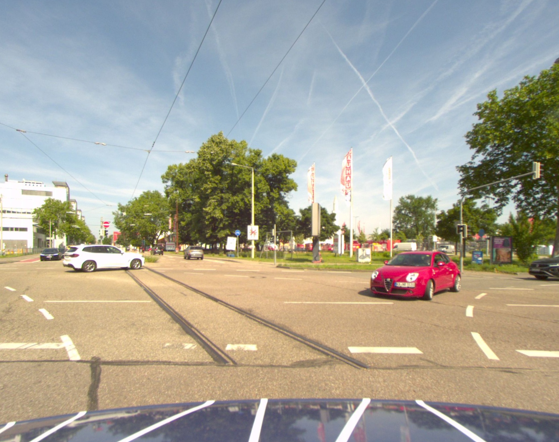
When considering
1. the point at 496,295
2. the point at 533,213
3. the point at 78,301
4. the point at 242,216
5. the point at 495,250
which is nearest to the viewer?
the point at 78,301

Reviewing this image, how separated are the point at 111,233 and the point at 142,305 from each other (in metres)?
22.9

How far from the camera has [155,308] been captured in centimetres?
779

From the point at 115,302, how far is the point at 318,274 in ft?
40.5

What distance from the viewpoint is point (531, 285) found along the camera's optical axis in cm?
1343

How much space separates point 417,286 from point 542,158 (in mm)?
17266

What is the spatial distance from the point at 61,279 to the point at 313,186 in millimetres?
29306

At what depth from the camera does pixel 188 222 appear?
229 feet

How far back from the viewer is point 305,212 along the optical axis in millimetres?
51722

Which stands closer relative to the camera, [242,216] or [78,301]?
[78,301]

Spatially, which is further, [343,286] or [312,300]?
[343,286]

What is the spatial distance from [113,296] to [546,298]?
46.6 feet

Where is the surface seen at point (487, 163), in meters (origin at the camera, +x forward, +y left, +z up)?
(22.52, -14.47, 3.96)

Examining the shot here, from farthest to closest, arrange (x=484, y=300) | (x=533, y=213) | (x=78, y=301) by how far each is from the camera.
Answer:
(x=533, y=213), (x=484, y=300), (x=78, y=301)

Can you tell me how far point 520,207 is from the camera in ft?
80.8

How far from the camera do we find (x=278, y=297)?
381 inches

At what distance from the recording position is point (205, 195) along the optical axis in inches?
2073

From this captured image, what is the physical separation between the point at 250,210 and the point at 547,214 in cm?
4006

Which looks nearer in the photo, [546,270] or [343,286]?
[343,286]

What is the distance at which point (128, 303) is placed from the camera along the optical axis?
8.54 m

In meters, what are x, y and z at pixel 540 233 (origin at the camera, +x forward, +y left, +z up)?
(27.02, -22.02, -1.18)

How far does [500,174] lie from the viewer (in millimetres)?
22195

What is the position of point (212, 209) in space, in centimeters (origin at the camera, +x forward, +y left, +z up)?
(5078, 1157, 190)
